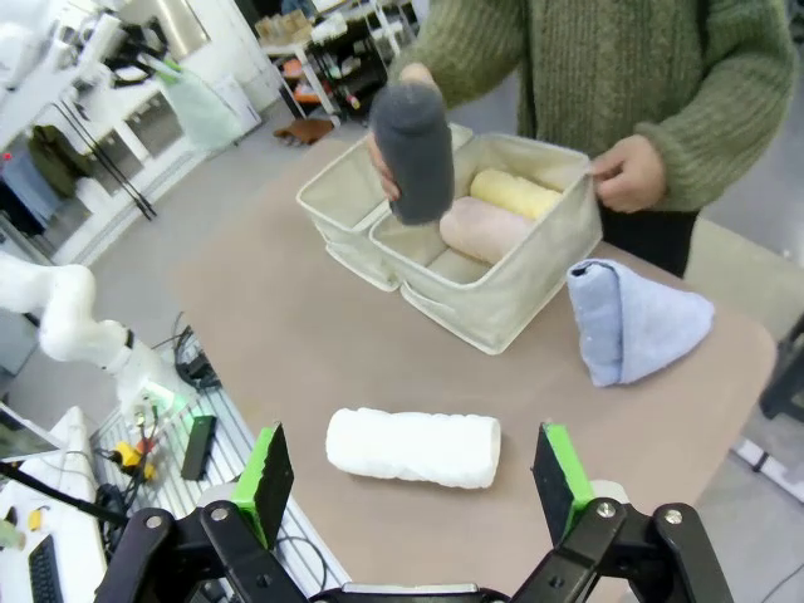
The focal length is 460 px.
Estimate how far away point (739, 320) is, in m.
0.499
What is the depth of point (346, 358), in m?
0.709
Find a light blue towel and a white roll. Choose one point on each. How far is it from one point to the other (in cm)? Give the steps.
Light blue towel: at (637, 323), depth ≈ 44.5 cm
White roll: at (450, 451), depth ≈ 47.5 cm
Offset across the image ≈ 24.4 cm
Depth offset = 47.5 - 44.5 = 3.0 cm
Straight-line distance = √(offset across the image² + depth offset²) = √(24.4² + 3.0²) = 24.6 cm
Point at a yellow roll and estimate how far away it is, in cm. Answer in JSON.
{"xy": [495, 187], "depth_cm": 69.6}
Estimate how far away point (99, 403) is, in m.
2.326
